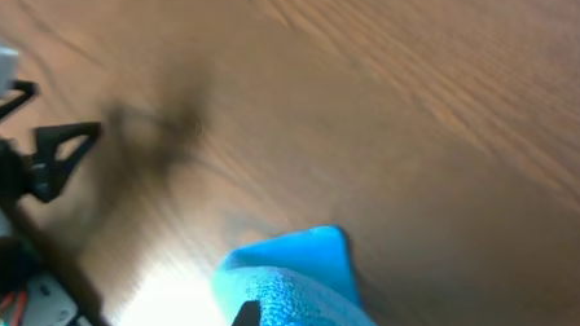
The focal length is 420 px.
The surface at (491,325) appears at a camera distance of 37.0 centimetres.
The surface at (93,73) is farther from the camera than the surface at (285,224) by 10.9 centimetres.
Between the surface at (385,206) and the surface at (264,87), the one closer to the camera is the surface at (385,206).
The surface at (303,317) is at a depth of 8.3 centimetres.
